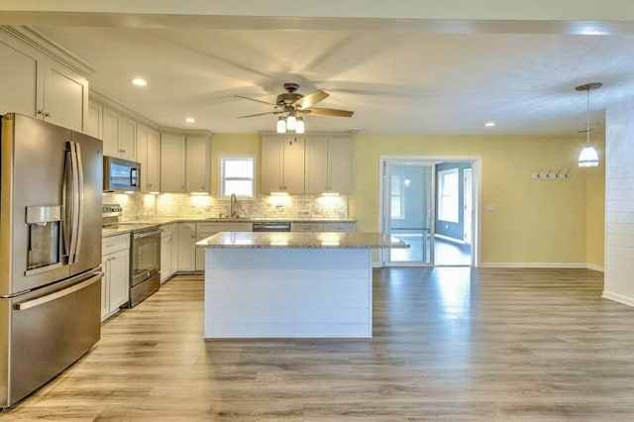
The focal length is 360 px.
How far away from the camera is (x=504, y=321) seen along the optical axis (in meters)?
3.68

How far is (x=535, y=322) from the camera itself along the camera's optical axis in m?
3.65

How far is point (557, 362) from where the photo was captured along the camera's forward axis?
2771mm

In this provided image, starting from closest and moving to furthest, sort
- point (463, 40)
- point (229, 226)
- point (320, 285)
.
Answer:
1. point (463, 40)
2. point (320, 285)
3. point (229, 226)

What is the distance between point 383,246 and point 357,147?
152 inches

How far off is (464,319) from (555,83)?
8.42 ft

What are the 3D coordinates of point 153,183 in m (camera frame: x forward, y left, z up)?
(5.64, 2.57, 0.43)

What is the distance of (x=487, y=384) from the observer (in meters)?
2.43

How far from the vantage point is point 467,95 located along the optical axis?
13.3 ft

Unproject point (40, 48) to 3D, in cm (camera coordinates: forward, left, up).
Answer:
(258, 198, 117)

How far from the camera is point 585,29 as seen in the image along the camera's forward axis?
6.61 ft

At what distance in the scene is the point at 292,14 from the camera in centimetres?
194

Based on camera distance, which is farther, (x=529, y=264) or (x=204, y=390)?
(x=529, y=264)

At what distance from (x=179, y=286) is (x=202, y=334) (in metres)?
1.99

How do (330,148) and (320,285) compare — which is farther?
(330,148)

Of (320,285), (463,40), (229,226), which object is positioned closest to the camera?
(463,40)

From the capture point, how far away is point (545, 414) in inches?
82.7

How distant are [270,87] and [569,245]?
241 inches

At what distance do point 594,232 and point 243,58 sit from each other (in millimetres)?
6744

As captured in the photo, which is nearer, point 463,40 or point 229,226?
point 463,40

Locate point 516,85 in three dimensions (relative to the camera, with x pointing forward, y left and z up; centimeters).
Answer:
(370, -205, 129)

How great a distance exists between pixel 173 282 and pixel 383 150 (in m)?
4.16

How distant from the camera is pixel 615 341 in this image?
3191mm
